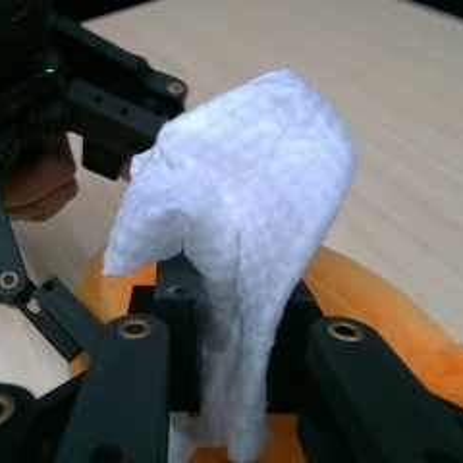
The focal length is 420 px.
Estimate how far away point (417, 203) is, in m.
0.287
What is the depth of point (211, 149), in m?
0.083
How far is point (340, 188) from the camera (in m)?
0.077
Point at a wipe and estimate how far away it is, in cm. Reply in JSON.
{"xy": [238, 220], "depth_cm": 8.1}
